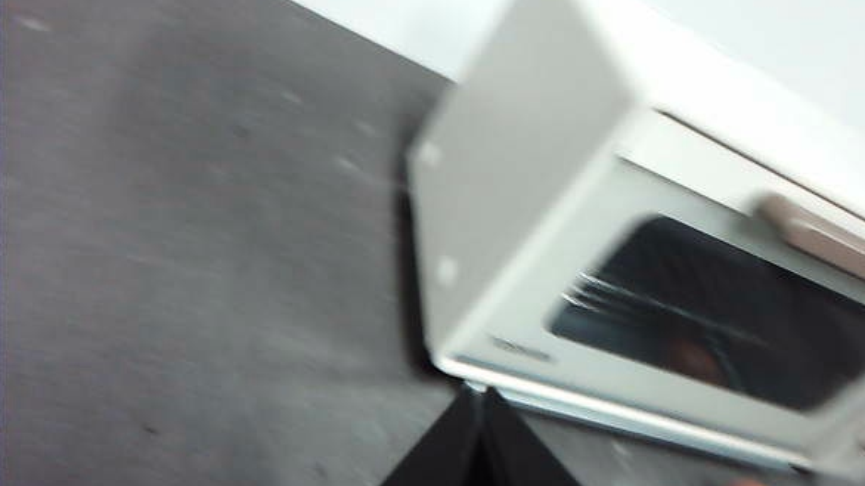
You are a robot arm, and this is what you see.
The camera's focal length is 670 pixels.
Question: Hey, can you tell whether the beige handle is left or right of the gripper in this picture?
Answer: Right.

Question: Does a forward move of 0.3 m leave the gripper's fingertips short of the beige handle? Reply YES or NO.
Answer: NO.

